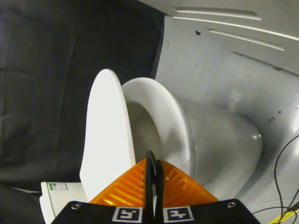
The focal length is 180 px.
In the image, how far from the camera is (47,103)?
900mm

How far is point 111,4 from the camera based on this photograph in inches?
34.03

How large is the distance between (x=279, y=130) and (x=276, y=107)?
8.5cm

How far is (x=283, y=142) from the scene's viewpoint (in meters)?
0.419

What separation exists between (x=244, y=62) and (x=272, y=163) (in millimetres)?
416

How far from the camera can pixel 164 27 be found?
1.063 m

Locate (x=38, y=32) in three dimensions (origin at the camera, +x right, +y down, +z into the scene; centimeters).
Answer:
(-62.3, -46.7, 72.8)

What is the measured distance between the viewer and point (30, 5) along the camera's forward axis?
631 mm

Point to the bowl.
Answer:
[164, 128]

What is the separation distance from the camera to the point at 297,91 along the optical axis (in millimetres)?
385

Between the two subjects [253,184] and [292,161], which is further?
[253,184]

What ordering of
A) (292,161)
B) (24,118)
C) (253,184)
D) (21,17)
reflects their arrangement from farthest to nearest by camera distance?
(24,118), (21,17), (253,184), (292,161)

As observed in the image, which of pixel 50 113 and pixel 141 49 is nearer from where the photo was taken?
pixel 50 113

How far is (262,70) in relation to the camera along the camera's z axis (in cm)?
48.7

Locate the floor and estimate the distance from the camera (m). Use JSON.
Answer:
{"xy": [238, 72], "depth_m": 0.566}

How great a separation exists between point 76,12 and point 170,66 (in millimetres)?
656

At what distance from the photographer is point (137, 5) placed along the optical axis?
951 millimetres

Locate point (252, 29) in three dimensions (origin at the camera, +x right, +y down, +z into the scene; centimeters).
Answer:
(16.7, -14.8, 21.8)

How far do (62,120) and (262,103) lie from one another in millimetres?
1026
